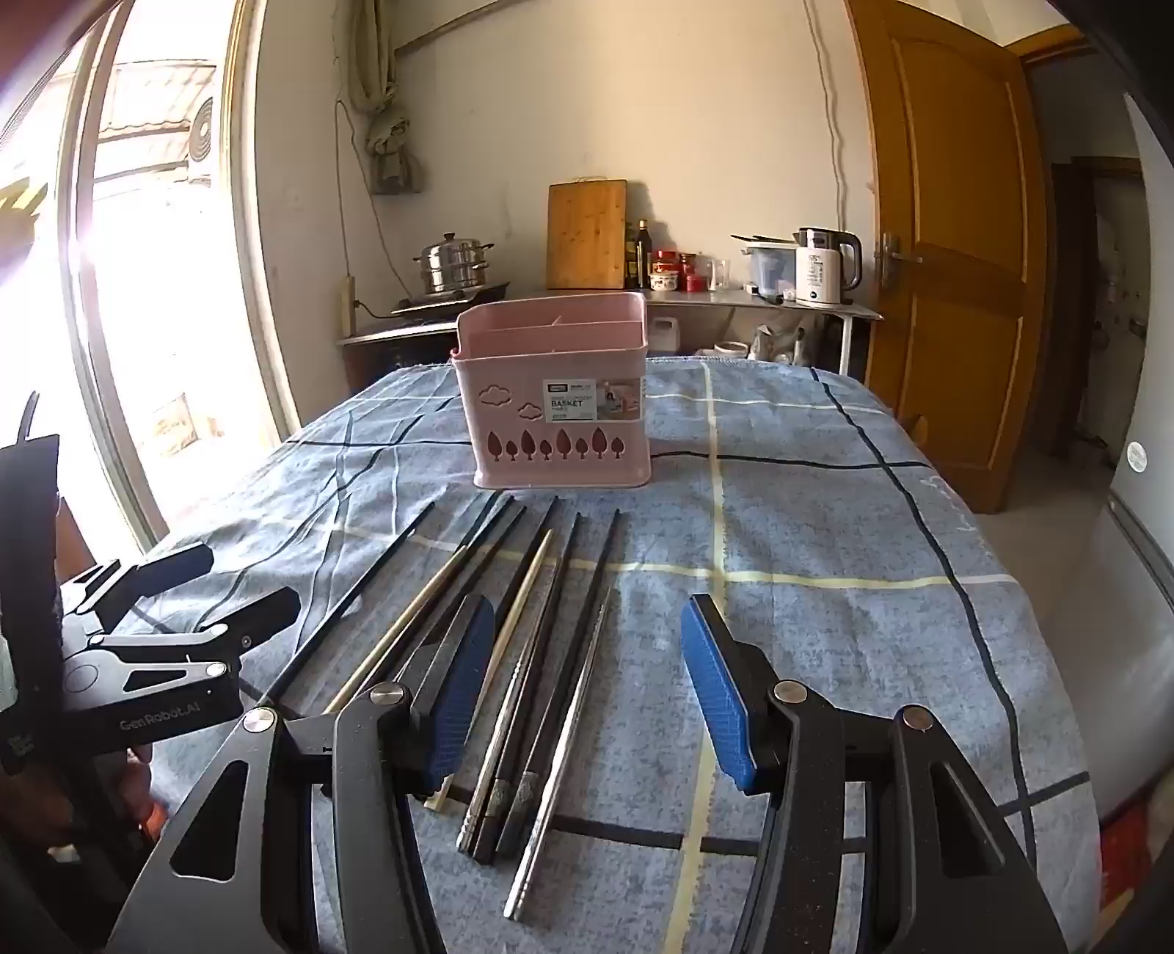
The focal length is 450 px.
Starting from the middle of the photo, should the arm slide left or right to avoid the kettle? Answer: left
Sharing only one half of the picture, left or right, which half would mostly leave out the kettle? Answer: left
